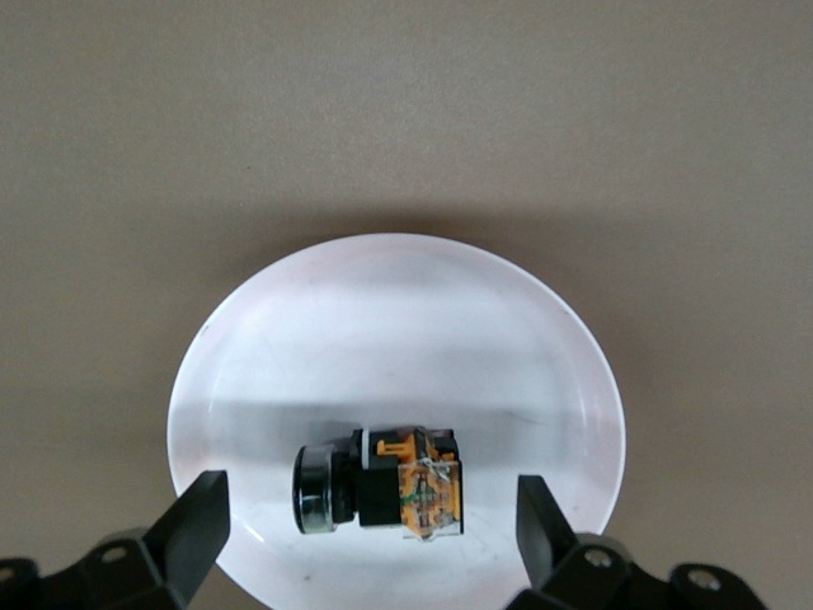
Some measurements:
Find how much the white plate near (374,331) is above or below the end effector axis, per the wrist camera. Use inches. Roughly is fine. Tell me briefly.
Looks like 2 inches up.
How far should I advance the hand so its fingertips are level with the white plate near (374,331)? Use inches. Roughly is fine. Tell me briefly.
Something like 2 inches.
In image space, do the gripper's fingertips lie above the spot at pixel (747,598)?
Yes.
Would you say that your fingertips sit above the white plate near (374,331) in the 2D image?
No.
